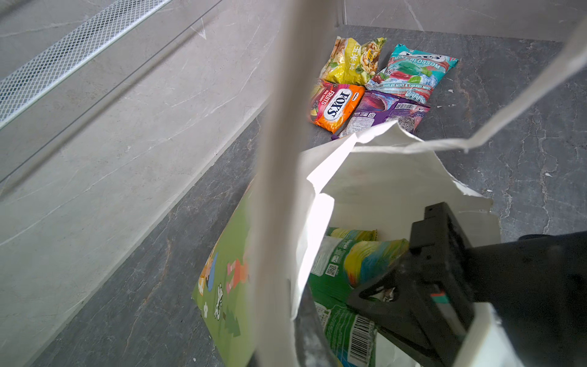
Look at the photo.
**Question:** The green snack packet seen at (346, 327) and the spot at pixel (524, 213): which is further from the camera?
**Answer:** spot at pixel (524, 213)

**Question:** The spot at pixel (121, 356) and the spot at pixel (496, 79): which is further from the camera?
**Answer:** spot at pixel (496, 79)

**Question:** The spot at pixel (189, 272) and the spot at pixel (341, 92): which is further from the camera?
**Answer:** spot at pixel (341, 92)

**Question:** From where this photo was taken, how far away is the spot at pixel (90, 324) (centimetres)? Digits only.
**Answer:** 39.4

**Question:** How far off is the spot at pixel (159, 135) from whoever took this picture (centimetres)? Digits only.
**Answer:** 42.8

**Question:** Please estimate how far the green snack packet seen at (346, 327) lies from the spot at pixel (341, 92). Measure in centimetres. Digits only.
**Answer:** 43.8

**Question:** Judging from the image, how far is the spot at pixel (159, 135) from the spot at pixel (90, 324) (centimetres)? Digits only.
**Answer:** 36.6

